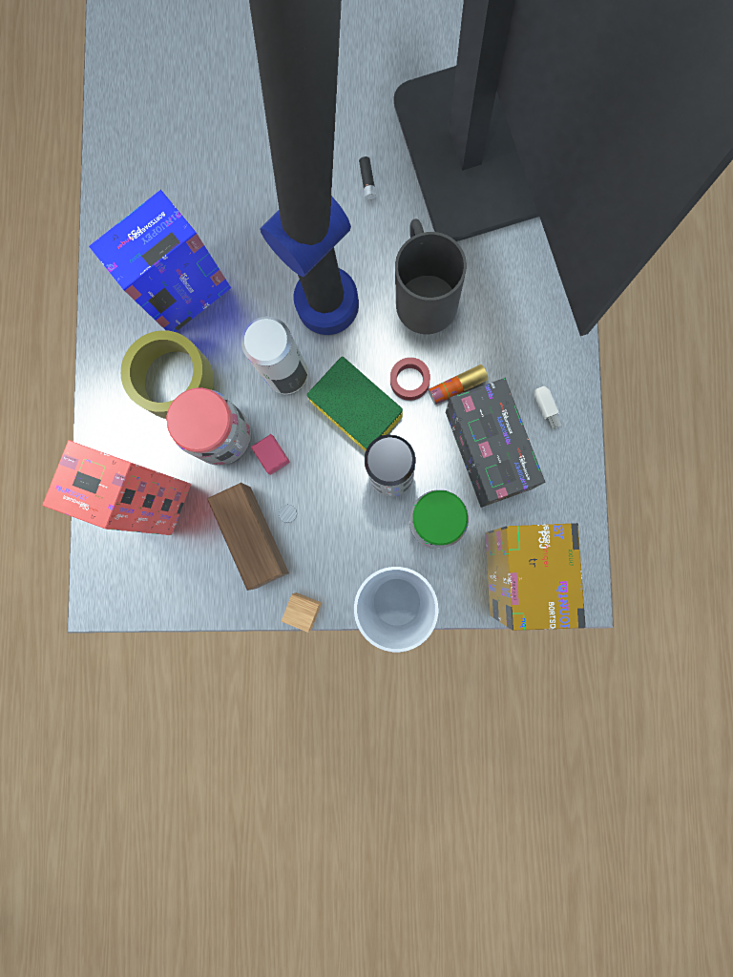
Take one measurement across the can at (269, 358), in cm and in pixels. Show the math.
Actual span ~ 5.0 cm
Opposite edges: (254, 366), (296, 345)
Apparent span = sqrt((296 - 254)**2 + (366 - 345)**2) = 47 px
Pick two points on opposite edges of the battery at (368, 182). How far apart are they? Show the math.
Actual span ~ 5.5 cm
Opposite edges: (363, 156), (371, 199)
Apparent span = sqrt((371 - 363)**2 + (199 - 156)**2) = 44 px
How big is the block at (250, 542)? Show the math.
Actual span ~ 11.5 cm
Opposite edges: (227, 489), (268, 582)
Apparent span = sqrt((268 - 227)**2 + (582 - 489)**2) = 102 px
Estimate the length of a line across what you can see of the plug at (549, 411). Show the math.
Actual span ~ 5.2 cm
Opposite edges: (539, 387), (556, 428)
Apparent span = sqrt((556 - 539)**2 + (428 - 387)**2) = 44 px
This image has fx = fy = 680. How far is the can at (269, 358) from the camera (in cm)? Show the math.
Depth = focal length * actual span / apparent span = 680 * 5.0 / 47 = 72.3 cm
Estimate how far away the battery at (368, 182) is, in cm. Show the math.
Depth = focal length * actual span / apparent span = 680 * 5.5 / 44 = 85.0 cm
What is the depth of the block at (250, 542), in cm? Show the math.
Depth = focal length * actual span / apparent span = 680 * 11.5 / 102 = 76.7 cm
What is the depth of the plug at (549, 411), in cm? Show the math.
Depth = focal length * actual span / apparent span = 680 * 5.2 / 44 = 80.4 cm
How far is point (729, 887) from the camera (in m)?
1.395
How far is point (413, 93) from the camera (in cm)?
85.9
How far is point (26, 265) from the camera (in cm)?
161.2
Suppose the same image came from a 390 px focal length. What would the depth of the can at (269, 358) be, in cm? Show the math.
Depth = focal length * actual span / apparent span = 390 * 5.0 / 47 = 41.5 cm
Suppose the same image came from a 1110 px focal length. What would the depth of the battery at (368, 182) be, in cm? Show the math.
Depth = focal length * actual span / apparent span = 1110 * 5.5 / 44 = 138.8 cm
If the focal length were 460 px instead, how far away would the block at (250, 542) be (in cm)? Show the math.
Depth = focal length * actual span / apparent span = 460 * 11.5 / 102 = 51.9 cm
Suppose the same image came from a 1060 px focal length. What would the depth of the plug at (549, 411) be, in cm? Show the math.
Depth = focal length * actual span / apparent span = 1060 * 5.2 / 44 = 125.3 cm
